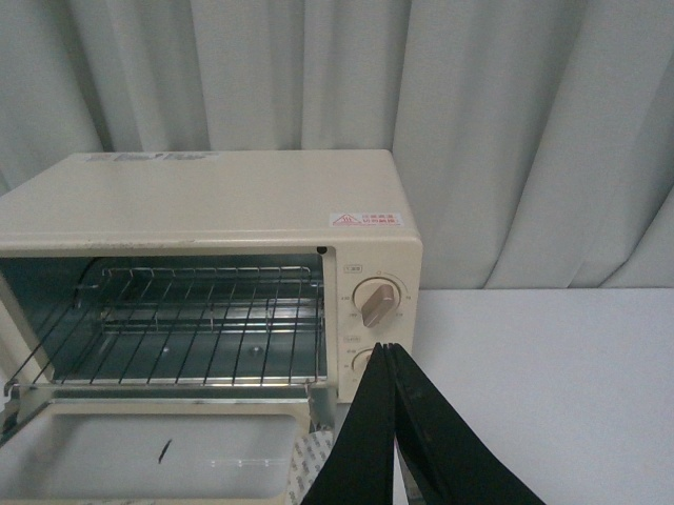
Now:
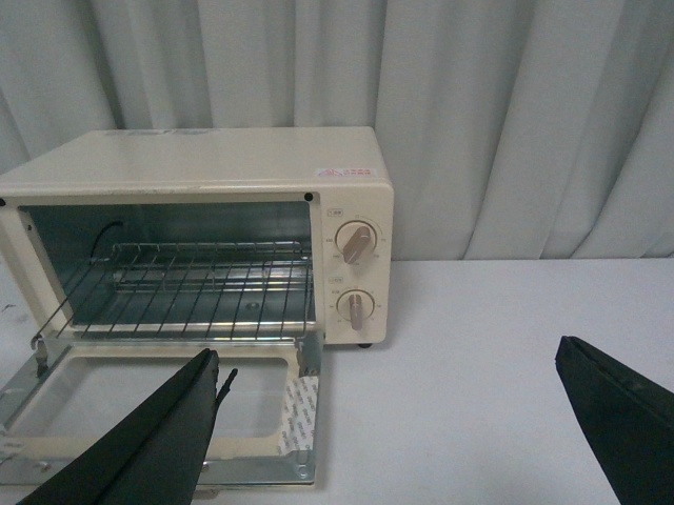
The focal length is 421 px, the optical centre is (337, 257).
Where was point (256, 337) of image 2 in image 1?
[259, 396]
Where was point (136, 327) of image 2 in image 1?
[119, 381]
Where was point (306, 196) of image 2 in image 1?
[319, 249]
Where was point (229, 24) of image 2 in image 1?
[228, 32]
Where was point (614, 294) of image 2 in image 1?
[653, 334]
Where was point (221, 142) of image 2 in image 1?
[219, 168]
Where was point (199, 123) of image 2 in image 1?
[195, 141]
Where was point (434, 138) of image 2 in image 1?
[459, 161]
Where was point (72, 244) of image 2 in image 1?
[49, 288]
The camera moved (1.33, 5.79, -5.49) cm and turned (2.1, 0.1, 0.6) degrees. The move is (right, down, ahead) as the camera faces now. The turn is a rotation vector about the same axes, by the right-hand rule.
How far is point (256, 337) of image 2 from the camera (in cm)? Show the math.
Match in image 1: (259, 396)
Lens distortion: small
With the camera's turn undone = (259, 396) rotated by (-2.1, -0.1, -0.6) degrees = (259, 414)
Shift in y = 414 − 337 = 77 px
Pixels from centre = 414 − 257 = 157 px
Depth = (focal length × move down − pixels from centre × move ahead) / shift = (421 × 5.79 − 157 × (-5.49)) / 77 = (2437.59 − (-861.93)) / 77 = 3299.52 / 77 = 42.9 cm
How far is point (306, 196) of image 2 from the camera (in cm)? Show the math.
Match in image 1: (319, 249)
Lens distortion: small
With the camera's turn undone = (319, 249) rotated by (-2.1, -0.1, -0.6) degrees = (318, 265)
Shift in y = 265 − 196 = 69 px
Pixels from centre = 265 − 257 = 8 px
Depth = (focal length × move down − pixels from centre × move ahead) / shift = (421 × 5.79 − 8 × (-5.49)) / 69 = (2437.59 − (-43.92)) / 69 = 2481.51 / 69 = 36.0 cm
